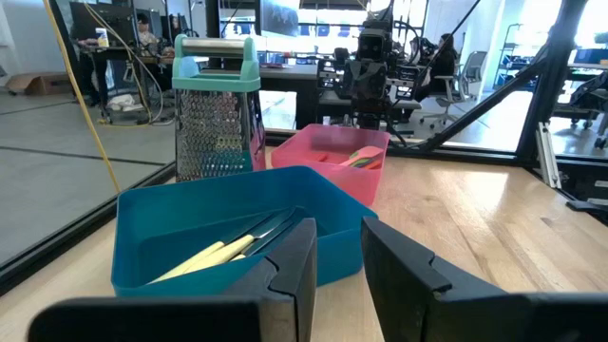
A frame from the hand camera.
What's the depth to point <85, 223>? The distance between the lens and point <85, 223> is 39.2 centimeters.
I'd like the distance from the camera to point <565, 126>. Looking through the camera, point <565, 126> is about 421.3 centimeters away.
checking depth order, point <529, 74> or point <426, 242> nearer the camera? In this photo, of point <529, 74> and point <426, 242>, the one closer to the camera is point <426, 242>.
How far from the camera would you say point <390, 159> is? The z-distance from the camera to point <390, 159> is 71.7 centimeters.
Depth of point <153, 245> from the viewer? The camera sees point <153, 245> at a depth of 37.6 centimeters.
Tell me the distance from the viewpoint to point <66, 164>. The depth of point <66, 164> is 270.5 centimeters.
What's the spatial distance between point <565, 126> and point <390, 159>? The direct distance between point <565, 126> and point <390, 159> works out to 491.2 centimeters.
